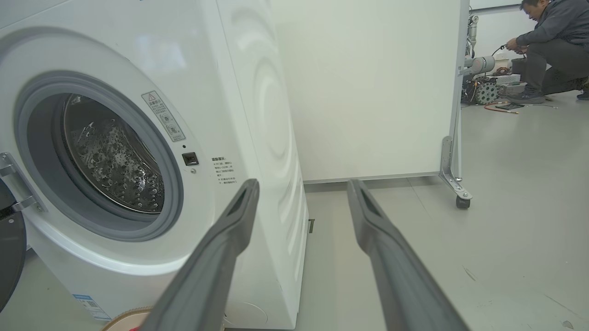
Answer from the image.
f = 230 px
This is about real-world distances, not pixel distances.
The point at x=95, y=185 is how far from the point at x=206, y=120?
40.5 cm

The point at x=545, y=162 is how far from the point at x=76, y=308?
197.9 cm

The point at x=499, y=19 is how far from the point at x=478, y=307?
332.0 cm

